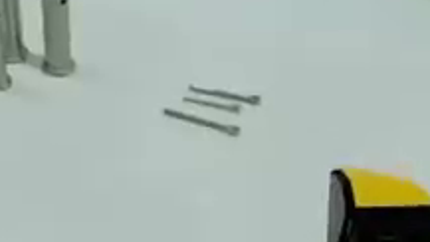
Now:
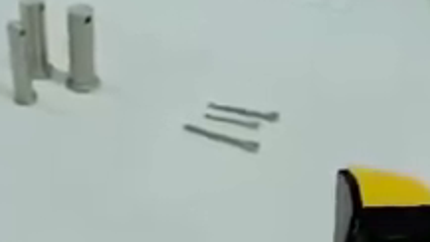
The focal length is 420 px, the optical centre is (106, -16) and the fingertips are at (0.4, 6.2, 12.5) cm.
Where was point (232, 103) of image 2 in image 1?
[212, 86]
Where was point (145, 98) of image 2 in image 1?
[124, 81]
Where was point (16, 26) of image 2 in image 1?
out of view
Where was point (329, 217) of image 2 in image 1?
[323, 216]
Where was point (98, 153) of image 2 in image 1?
[74, 139]
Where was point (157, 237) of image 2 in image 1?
[136, 225]
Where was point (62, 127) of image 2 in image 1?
[39, 113]
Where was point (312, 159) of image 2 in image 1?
[294, 144]
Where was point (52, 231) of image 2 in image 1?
[29, 220]
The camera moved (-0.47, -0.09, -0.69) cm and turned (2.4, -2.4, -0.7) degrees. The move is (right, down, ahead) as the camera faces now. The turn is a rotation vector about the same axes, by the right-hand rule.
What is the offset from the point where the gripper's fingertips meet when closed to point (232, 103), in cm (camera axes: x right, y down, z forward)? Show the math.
Match in image 1: (212, 86)
Lens distortion: too large to triangulate
Depth by eye ≈ 29.4 cm
Right of the camera ≈ 9.3 cm
Down from the camera ≈ 8.8 cm
From the fingertips = (right, down, depth) - fingertips = (9.3, 8.8, 29.4) - (0.4, 6.2, 12.5) = (8.9, 2.6, 16.9) cm
Between the fingers? no
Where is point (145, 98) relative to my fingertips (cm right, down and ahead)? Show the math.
Match in image 1: (124, 81)
Lens distortion: small
With the camera's turn undone = (124, 81) rotated by (-2.4, 2.4, 0.7) degrees = (141, 100)
Parallax in x = 141 - 145 = -4 px, too small to triangulate
Depth by eye ≈ 30.2 cm
Right of the camera ≈ 2.9 cm
Down from the camera ≈ 8.4 cm
From the fingertips = (right, down, depth) - fingertips = (2.9, 8.4, 30.2) - (0.4, 6.2, 12.5) = (2.5, 2.2, 17.7) cm
Between the fingers? no
